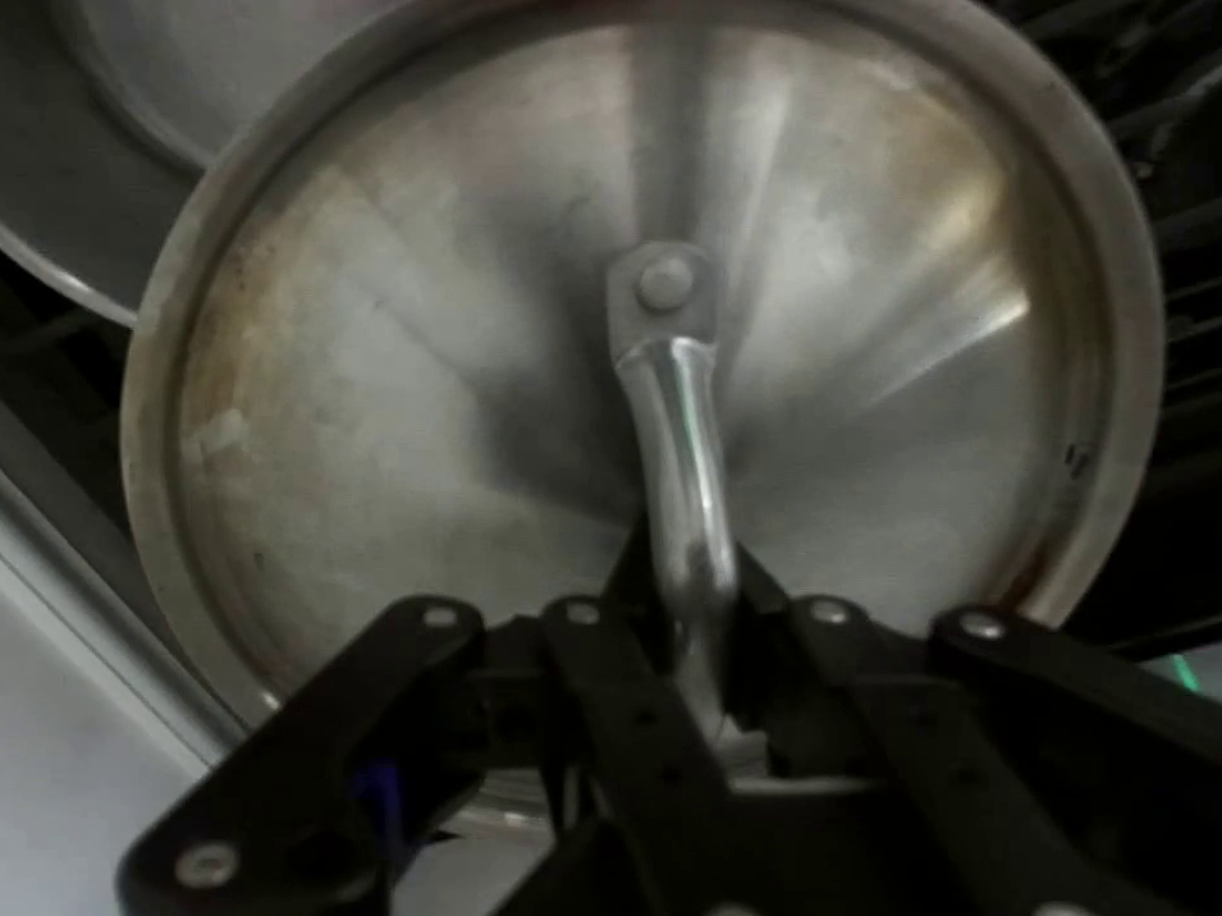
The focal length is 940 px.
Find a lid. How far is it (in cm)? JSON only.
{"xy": [434, 383], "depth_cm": 16.3}
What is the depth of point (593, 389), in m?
0.160
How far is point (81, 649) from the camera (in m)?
0.540
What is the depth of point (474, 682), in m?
0.113
